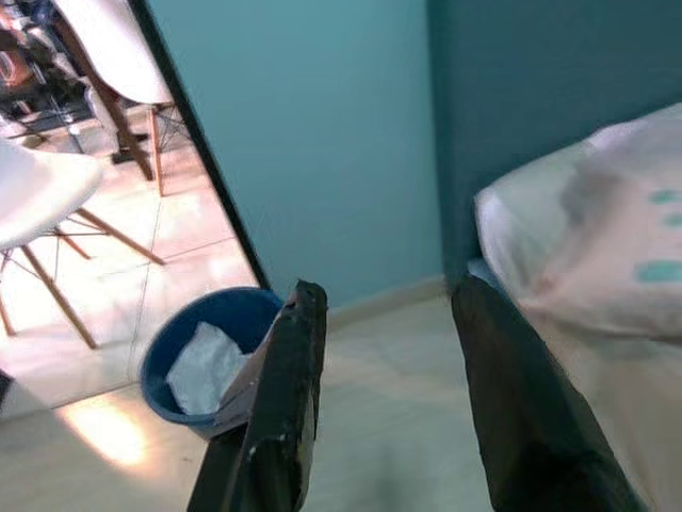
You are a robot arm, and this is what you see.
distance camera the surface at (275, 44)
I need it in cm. 67
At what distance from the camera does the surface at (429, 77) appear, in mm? 768
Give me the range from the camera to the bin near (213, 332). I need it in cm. 90
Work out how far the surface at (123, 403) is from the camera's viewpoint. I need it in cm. 110
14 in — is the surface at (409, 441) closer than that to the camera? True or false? false
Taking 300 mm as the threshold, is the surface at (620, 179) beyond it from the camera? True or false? true
